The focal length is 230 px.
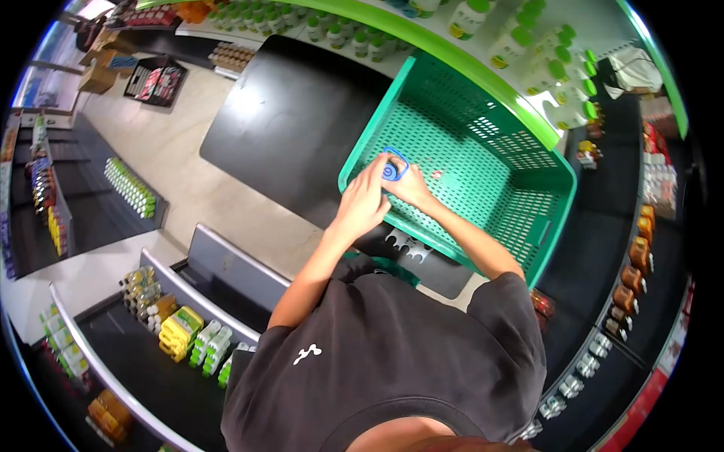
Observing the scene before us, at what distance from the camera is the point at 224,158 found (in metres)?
0.766

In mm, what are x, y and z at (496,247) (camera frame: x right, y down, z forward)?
(290, 46, 386)

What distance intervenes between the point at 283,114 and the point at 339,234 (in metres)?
0.568

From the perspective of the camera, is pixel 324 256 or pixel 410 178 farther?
pixel 410 178

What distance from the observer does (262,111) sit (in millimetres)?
739

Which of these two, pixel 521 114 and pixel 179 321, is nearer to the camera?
pixel 521 114

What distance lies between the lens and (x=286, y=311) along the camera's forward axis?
15.84 inches

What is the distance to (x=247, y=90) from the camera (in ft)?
2.377

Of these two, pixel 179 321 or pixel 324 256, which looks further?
pixel 179 321

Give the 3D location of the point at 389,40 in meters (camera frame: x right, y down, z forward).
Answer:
(0.145, -0.642, 0.615)

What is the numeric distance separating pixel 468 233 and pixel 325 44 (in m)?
0.811

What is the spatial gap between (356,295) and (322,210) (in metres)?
0.437

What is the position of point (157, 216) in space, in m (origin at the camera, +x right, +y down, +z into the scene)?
(-1.576, -0.064, 1.439)

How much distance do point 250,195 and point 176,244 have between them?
2.836ft

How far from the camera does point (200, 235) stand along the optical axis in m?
1.394

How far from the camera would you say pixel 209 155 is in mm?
765

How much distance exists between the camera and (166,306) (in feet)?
2.727

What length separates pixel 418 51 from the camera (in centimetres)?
41.6

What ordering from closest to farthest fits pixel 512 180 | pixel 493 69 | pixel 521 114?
pixel 493 69 < pixel 521 114 < pixel 512 180

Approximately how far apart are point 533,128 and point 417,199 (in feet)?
1.199

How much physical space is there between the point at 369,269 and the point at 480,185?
20.59 inches

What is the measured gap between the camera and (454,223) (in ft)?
1.399

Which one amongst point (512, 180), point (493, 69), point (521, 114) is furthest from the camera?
point (512, 180)
